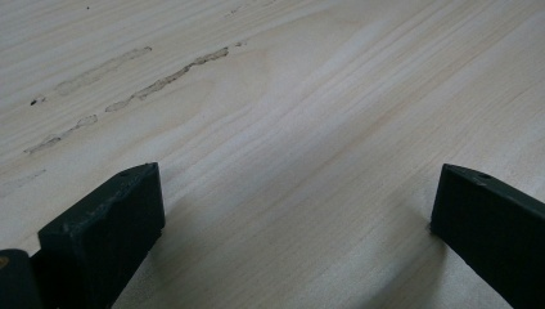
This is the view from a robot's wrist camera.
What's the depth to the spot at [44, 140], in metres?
0.114 metres
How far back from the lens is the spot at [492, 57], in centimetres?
13.6 centimetres
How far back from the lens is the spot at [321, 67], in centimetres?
13.2 centimetres
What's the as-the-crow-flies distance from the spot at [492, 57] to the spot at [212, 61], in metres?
0.138 metres
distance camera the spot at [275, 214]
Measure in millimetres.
102 millimetres
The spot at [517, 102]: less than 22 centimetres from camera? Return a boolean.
true
